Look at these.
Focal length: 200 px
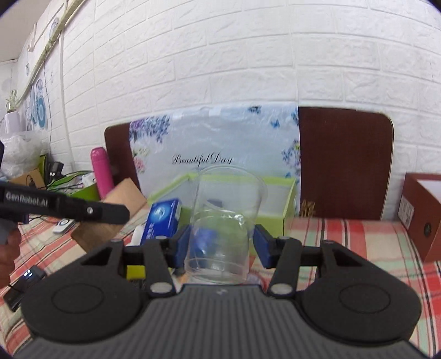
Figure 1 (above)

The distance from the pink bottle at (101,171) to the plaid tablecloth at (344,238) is 72.3 cm.
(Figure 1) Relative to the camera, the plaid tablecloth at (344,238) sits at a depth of 33.3 cm.
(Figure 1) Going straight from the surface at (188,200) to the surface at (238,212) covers 41.4 cm.
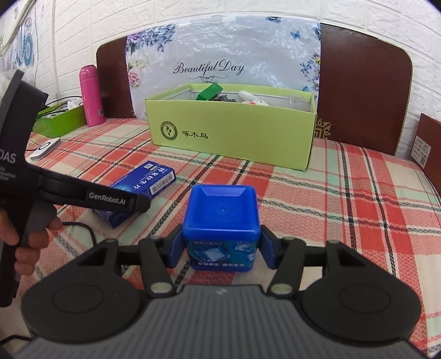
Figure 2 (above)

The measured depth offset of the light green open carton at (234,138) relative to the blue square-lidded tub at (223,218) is 17.9 cm.
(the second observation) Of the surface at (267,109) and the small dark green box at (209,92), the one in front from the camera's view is the surface at (267,109).
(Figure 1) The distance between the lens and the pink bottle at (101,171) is 61.7 cm.
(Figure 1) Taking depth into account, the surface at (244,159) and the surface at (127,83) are 44.6 cm apart.
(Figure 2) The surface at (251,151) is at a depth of 29.8 cm.
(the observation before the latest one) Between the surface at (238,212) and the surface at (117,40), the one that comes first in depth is the surface at (238,212).
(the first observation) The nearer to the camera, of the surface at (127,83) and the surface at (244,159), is the surface at (244,159).
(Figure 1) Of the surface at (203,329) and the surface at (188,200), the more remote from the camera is the surface at (188,200).
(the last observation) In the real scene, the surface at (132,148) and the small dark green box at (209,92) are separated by 17.6 cm, point to point.
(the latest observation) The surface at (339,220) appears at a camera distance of 20.4 cm.
